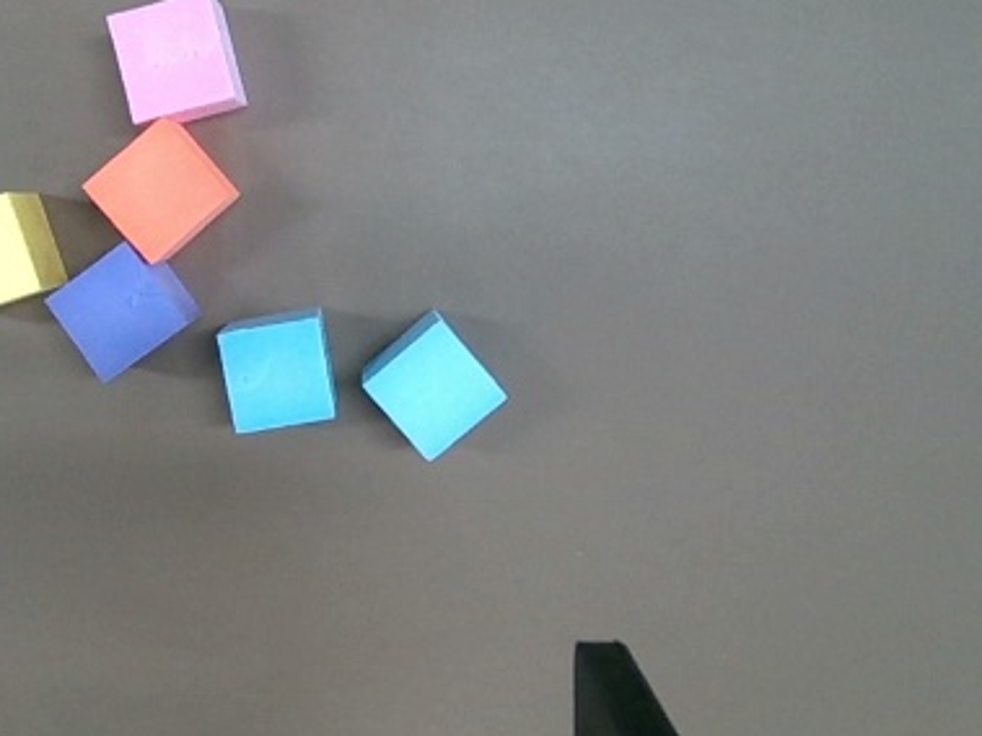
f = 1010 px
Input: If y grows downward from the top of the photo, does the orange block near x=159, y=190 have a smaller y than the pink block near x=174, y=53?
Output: no
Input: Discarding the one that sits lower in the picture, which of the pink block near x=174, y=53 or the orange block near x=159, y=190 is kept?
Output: the pink block
